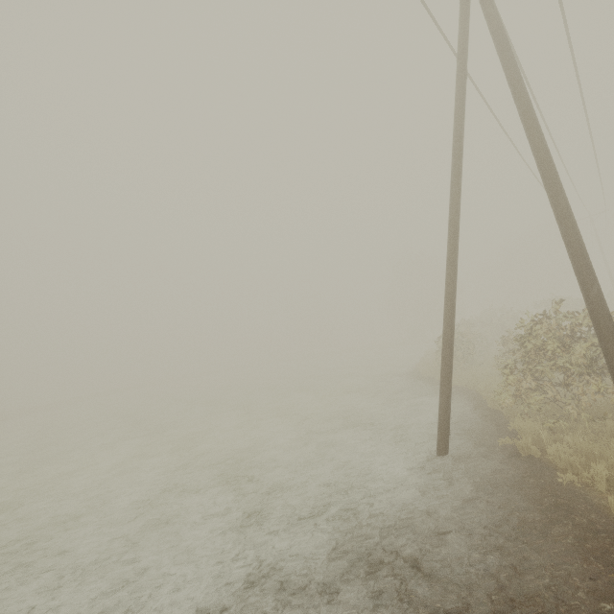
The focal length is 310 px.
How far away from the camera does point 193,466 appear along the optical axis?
10695mm

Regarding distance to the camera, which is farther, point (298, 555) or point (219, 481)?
point (219, 481)

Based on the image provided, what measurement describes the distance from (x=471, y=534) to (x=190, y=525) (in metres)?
5.63

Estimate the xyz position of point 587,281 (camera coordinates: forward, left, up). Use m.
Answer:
(5.38, -4.91, 0.45)

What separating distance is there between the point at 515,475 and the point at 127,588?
7.41 meters

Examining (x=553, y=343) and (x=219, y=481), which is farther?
(x=219, y=481)

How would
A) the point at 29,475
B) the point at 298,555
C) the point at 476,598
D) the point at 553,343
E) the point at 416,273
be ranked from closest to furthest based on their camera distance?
the point at 476,598
the point at 298,555
the point at 553,343
the point at 29,475
the point at 416,273

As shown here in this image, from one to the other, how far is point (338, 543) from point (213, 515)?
10.8ft

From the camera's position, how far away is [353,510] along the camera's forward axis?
611 cm

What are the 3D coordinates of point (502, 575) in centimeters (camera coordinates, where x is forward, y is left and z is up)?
(396, -252, -346)

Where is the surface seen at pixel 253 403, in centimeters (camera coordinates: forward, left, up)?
(2266, 393, -712)

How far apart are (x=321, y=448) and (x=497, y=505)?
18.5ft

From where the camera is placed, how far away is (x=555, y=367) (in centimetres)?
783

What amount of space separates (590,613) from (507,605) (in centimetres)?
78

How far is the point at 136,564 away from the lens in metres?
5.68

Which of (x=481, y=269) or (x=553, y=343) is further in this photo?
(x=481, y=269)

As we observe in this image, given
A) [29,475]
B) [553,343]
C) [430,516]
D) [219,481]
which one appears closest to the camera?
[430,516]

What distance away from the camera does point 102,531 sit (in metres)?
7.18

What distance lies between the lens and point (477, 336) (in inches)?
845
